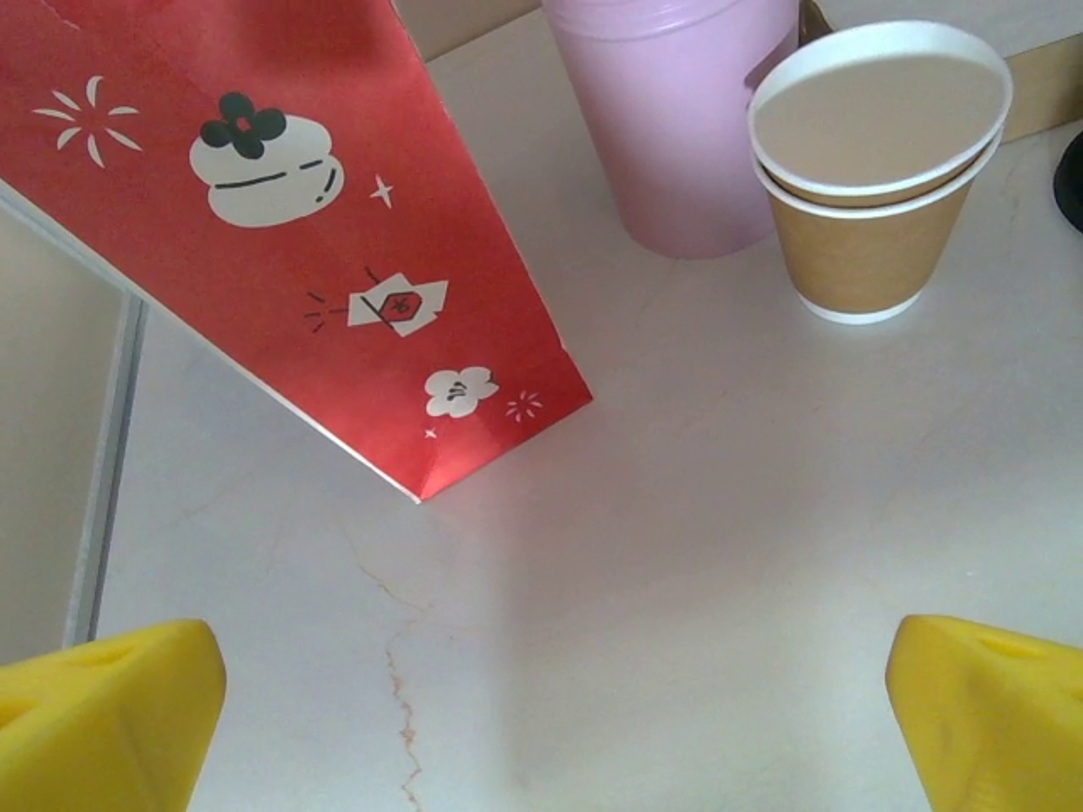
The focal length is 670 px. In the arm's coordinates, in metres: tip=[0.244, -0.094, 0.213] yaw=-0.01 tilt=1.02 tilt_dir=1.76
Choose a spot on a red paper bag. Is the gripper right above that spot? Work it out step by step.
Red paper bag: pixel (261, 159)
Going straight down, the gripper lands at: (714, 749)
Offset right in the picture ≈ -0.083 m
Offset up in the picture ≈ 0.137 m
Picture right, in the arm's axes = (cos(yaw), sin(yaw)) = (cos(-0.01), sin(-0.01)) = (1.000, -0.010)
Picture up, in the arm's axes = (-sin(yaw), cos(yaw)) = (0.010, 1.000)
Move = offset right × picture right + offset up × picture up = -0.083 × (1.000, -0.010) + 0.137 × (0.010, 1.000) = (-0.082, 0.138) m
Goal = tip + move = (0.244, -0.094) + (-0.082, 0.138) = (0.162, 0.044) m
Length of the move = √((-0.082)² + 0.138²) = 0.161 m
Lined up (within 0.02 m)? 0.161 ≥ 0.02, so no
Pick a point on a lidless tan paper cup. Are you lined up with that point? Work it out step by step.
Lidless tan paper cup: pixel (858, 263)
Going straight down, the gripper lands at: (714, 749)
Offset right in the picture ≈ 0.088 m
Offset up in the picture ≈ 0.170 m
Picture right, in the arm's axes = (cos(yaw), sin(yaw)) = (cos(-0.01), sin(-0.01)) = (1.000, -0.010)
Picture up, in the arm's axes = (-sin(yaw), cos(yaw)) = (0.010, 1.000)
Move = offset right × picture right + offset up × picture up = 0.088 × (1.000, -0.010) + 0.170 × (0.010, 1.000) = (0.090, 0.169) m
Goal = tip + move = (0.244, -0.094) + (0.090, 0.169) = (0.334, 0.075) m
Length of the move = √(0.090² + 0.169²) = 0.191 m
Lined up (within 0.02 m)? 0.191 ≥ 0.02, so no
